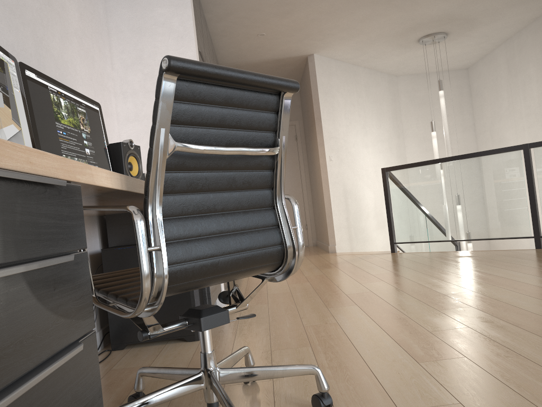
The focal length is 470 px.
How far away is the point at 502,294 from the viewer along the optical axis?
2.70 meters

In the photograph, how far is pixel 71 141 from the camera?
2.04 m

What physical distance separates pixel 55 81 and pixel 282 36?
159 inches

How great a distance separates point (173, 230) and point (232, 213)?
209 mm

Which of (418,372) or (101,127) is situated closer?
(418,372)

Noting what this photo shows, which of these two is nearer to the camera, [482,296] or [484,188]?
[482,296]

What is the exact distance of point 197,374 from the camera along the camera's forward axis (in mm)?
1368

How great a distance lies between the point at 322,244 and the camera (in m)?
7.01

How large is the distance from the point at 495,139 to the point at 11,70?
23.7 ft

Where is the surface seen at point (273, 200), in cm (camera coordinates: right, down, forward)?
(1, -1, 146)

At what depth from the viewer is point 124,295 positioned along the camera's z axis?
121 centimetres

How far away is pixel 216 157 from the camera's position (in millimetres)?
1264

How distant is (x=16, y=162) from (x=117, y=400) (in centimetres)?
129

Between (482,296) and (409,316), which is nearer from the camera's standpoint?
(409,316)

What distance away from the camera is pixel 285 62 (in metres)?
6.59

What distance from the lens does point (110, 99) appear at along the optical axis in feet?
10.5

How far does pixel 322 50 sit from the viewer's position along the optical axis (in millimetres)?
6255

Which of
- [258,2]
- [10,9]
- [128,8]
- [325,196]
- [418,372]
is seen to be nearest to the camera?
[418,372]

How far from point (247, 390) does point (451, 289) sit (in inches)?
72.9

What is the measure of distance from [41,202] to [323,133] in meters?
5.78

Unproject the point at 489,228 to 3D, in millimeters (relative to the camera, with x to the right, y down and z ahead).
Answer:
(2213, 254, 4745)

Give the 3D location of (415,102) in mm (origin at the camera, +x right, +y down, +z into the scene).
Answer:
(2458, -1712, 7972)

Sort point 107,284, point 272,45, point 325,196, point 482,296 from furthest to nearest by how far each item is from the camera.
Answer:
point 325,196
point 272,45
point 482,296
point 107,284
